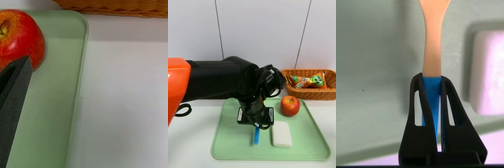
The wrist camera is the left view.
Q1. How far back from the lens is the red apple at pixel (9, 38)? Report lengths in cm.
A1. 30.2 centimetres

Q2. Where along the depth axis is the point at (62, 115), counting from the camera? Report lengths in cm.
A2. 32.8 centimetres

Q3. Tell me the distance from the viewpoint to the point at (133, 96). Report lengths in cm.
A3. 32.3 centimetres

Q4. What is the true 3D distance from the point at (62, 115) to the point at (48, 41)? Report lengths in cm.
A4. 11.2 centimetres

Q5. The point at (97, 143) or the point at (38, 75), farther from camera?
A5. the point at (38, 75)

